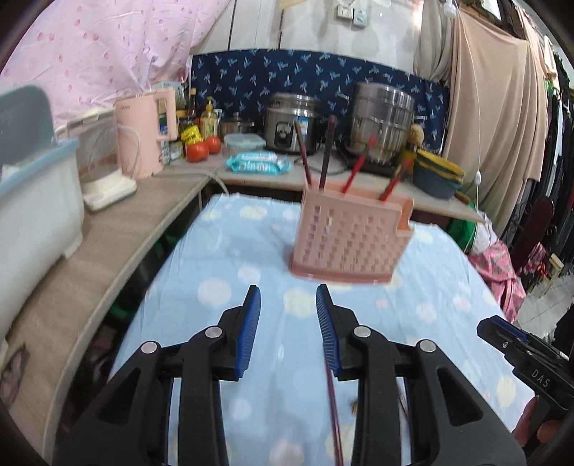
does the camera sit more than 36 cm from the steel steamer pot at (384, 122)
yes
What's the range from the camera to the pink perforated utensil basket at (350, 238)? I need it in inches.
12.0 in from the camera.
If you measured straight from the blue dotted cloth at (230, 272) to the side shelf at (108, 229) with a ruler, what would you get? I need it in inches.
Just about 10.1 in.
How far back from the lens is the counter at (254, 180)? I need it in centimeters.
62.6 cm, roughly.
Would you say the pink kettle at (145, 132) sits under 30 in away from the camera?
yes
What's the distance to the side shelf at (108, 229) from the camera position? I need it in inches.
Maybe 12.2 in.
